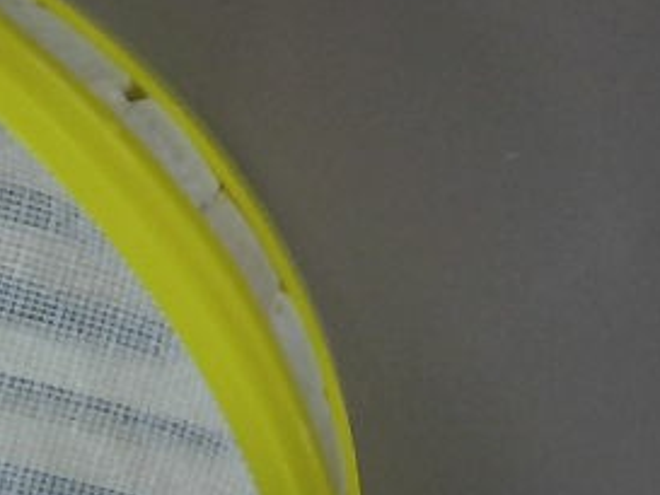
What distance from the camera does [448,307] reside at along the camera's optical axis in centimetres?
18.7

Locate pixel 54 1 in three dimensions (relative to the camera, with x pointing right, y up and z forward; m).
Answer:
(-0.044, 0.039, 0.178)

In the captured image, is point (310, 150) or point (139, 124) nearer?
point (139, 124)

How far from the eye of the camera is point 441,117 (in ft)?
0.597

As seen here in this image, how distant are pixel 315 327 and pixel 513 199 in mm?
39

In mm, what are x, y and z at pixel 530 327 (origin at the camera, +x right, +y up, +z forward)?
(33, -13, 187)

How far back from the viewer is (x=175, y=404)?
6.48 inches

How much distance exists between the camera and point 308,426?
0.131 m

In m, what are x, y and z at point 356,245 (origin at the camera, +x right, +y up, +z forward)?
(0.004, 0.000, 0.186)

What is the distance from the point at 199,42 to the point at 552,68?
0.185ft

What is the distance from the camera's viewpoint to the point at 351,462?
0.189m

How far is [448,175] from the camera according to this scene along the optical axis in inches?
7.22

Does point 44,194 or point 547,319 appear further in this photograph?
point 547,319

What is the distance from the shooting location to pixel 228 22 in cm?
18.0

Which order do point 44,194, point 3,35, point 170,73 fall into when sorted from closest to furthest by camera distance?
point 3,35, point 44,194, point 170,73

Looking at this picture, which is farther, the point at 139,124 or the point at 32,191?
the point at 32,191

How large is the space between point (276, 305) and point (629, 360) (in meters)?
0.075

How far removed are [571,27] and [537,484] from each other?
76mm

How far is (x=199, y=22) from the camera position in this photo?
18.1 cm

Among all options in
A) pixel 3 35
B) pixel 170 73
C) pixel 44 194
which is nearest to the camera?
pixel 3 35

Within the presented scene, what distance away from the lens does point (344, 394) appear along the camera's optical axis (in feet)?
0.626

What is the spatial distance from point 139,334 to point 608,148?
0.263 feet

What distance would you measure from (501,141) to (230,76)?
45 millimetres
